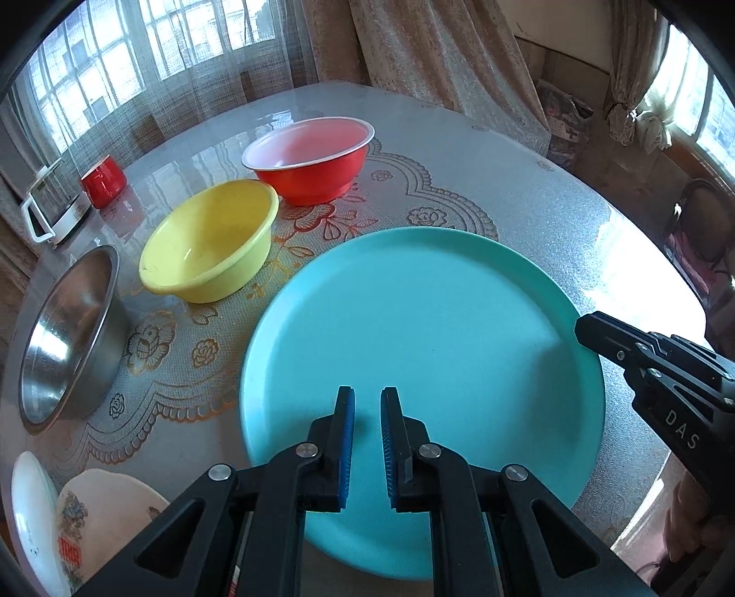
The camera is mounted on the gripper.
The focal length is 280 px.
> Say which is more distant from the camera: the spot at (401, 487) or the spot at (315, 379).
The spot at (315, 379) is farther.
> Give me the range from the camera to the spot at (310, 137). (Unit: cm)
I'd estimate 23.5 centimeters.
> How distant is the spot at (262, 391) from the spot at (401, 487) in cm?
Straight line: 9.5 centimeters.
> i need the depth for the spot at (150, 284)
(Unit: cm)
Maybe 14.1 centimeters.
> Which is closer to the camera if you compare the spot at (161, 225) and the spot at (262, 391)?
I'd say the spot at (262, 391).
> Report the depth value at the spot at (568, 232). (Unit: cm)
About 19.9 centimeters from the camera.
